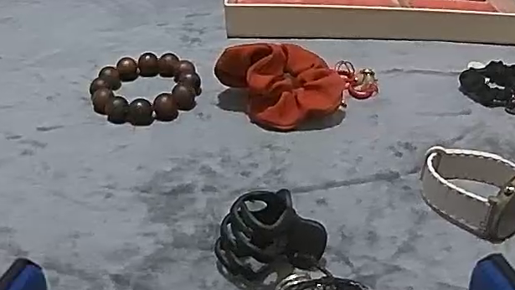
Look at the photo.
What does the orange scrunchie located at [293, 85] measure across, in m? Use a full sentence.
A grasp on the orange scrunchie located at [293, 85] requires a jaw opening of about 0.088 metres.

Distance of the white-strap watch located at [493, 217] relative to the orange scrunchie located at [293, 85], in m? Use a full sentence.
Taking depth into account, the orange scrunchie located at [293, 85] and the white-strap watch located at [493, 217] are 0.178 metres apart.

